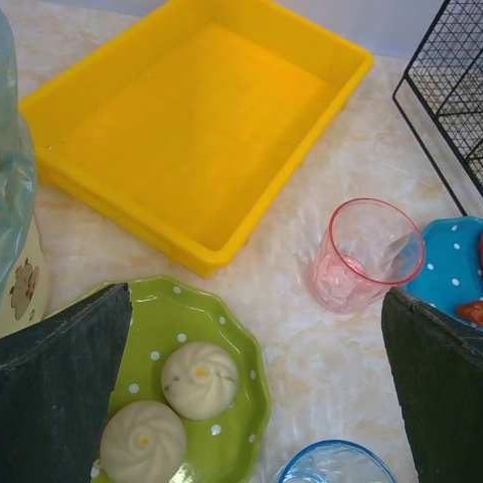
Question: To push the blue plate @ (x=447, y=284) aside, should the gripper travel along the left or right part of the frame?
Answer: Right

Question: Drag the blue plate @ (x=447, y=284) horizontally toward the nearest side edge of the frame. Which of its sides is at the back, left or right?
Answer: Left

